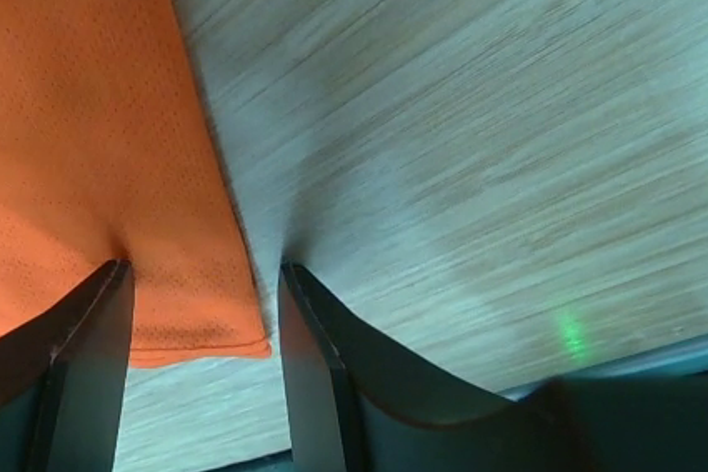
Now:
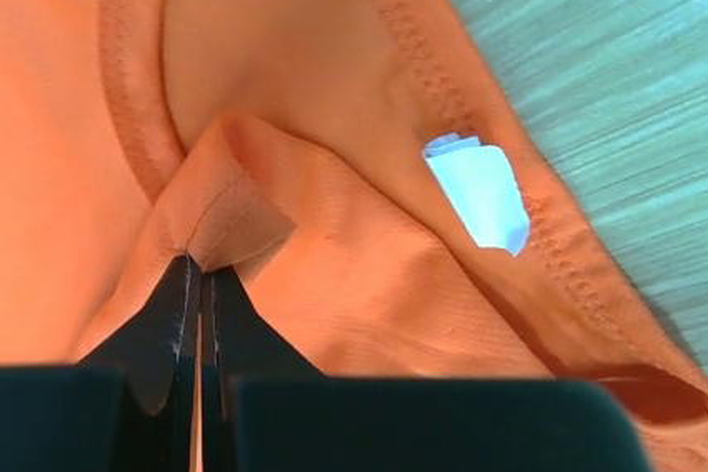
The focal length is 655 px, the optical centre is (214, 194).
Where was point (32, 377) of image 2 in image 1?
on the gripper
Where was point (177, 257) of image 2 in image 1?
on the gripper
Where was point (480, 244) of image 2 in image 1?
out of view
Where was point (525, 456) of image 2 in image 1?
on the gripper
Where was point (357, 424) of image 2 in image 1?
on the gripper
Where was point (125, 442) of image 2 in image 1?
on the gripper
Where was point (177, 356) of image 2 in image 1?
on the gripper
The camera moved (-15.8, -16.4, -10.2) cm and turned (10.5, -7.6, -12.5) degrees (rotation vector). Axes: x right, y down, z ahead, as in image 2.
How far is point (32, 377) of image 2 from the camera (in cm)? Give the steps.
Match in image 1: it moves with the camera, so can't triangulate
Estimated depth ≈ 3.5 cm
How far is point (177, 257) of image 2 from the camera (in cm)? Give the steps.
Match in image 1: it moves with the camera, so can't triangulate
Estimated depth ≈ 14.1 cm
